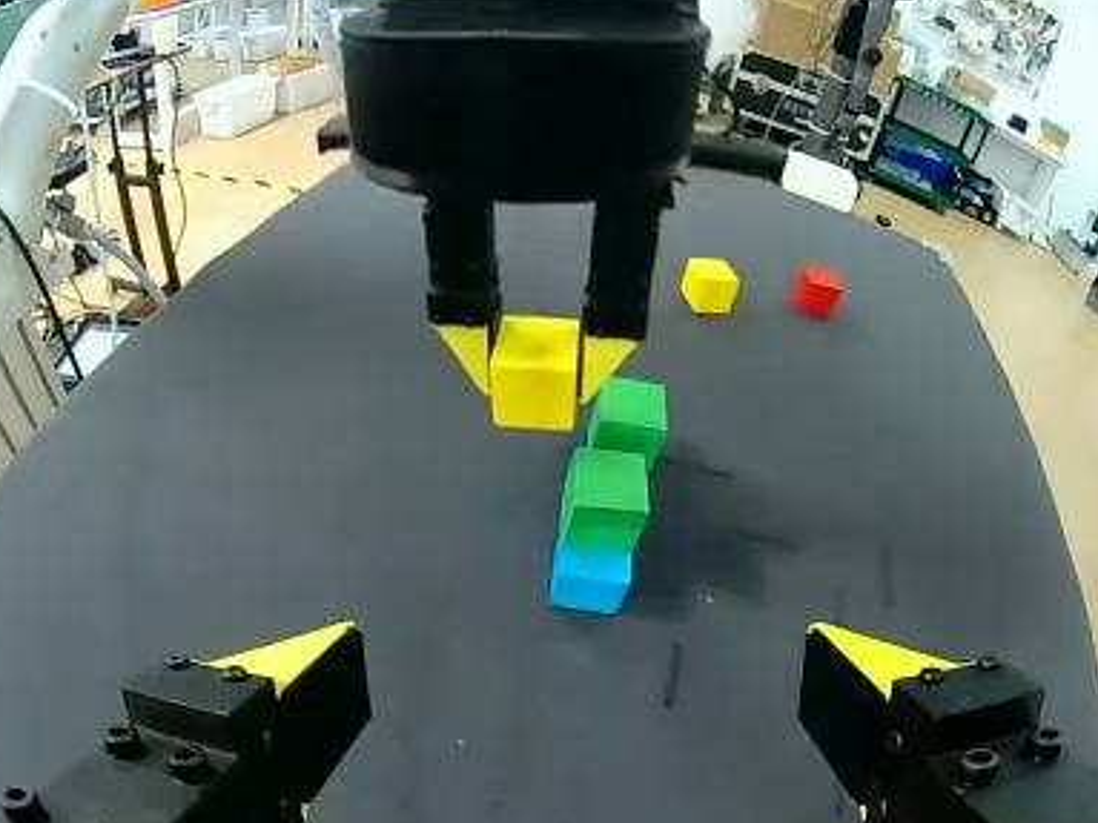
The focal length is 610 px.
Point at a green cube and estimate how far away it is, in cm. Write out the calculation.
Position in the image: (609, 483)
Edges: (602, 548), (611, 451)
Apparent span = √((611 − 602)² + (548 − 451)²) = 97 px
Physical span ≈ 3.9 cm
Distance from the camera = focal length × physical span / apparent span = 610 × 3.9 / 97 = 24.5 cm
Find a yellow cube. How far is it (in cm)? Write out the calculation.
Position in the image: (540, 348)
Edges: (534, 316), (534, 428)
Apparent span = 428 − 316 = 112 px
Physical span ≈ 4.2 cm
Distance from the camera = focal length × physical span / apparent span = 610 × 4.2 / 112 = 22.9 cm
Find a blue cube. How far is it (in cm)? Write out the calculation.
Position in the image: (592, 583)
Edges: (551, 574), (628, 584)
Apparent span = √((628 − 551)² + (584 − 574)²) = 78 px
Physical span ≈ 3.2 cm
Distance from the camera = focal length × physical span / apparent span = 610 × 3.2 / 78 = 25.0 cm
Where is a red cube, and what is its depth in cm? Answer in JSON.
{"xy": [821, 291], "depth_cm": 46.7}
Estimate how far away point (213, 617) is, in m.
0.21
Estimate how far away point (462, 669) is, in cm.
22.9
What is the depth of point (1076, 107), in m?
2.86
